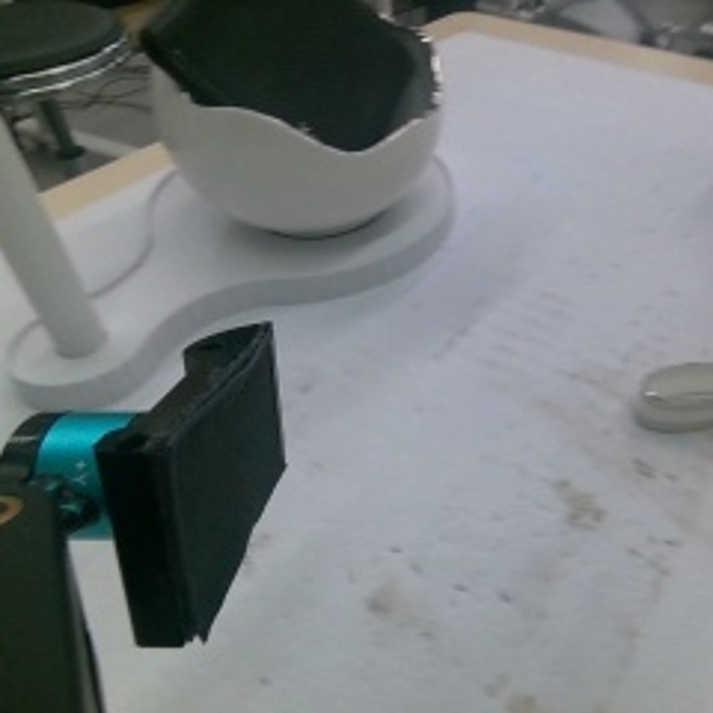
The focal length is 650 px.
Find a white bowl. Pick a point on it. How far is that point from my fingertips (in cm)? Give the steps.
Where the fingertips would meet: pixel (503, 399), depth ≈ 11.4 cm
White bowl: pixel (307, 188), depth ≈ 28.4 cm
Forward = object depth − fingertip depth = 28.4 − 11.4 = 17.0 cm
Right of the fingertips ≈ -7.2 cm
Down from the fingertips ≈ -8.2 cm
Straight-line distance = √(forward² + right² + down²) = √(17.0² + (-7.2)² + (-8.2)²) = 20.2 cm
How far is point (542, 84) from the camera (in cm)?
51.4
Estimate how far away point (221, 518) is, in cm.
8.3
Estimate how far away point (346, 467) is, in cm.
24.1
